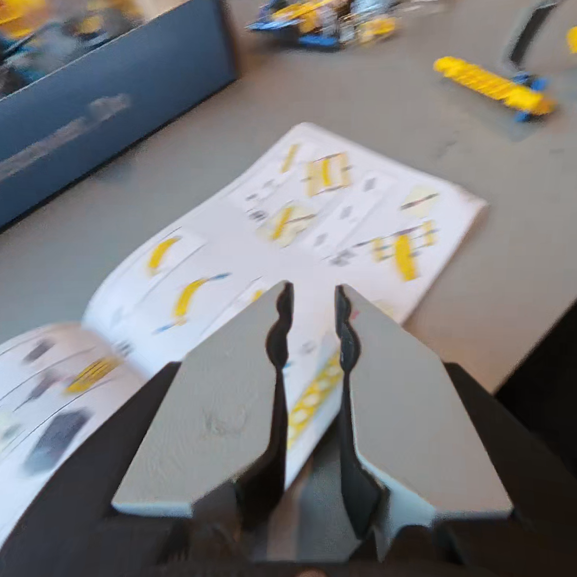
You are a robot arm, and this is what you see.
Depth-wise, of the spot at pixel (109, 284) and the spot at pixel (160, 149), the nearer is the spot at pixel (109, 284).
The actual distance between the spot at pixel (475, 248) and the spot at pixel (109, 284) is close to 18.5 cm.
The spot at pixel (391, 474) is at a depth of 6.5 cm.
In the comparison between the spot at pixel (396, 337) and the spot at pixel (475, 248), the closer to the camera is the spot at pixel (396, 337).
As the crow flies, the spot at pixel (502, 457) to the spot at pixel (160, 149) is 26.0 cm.
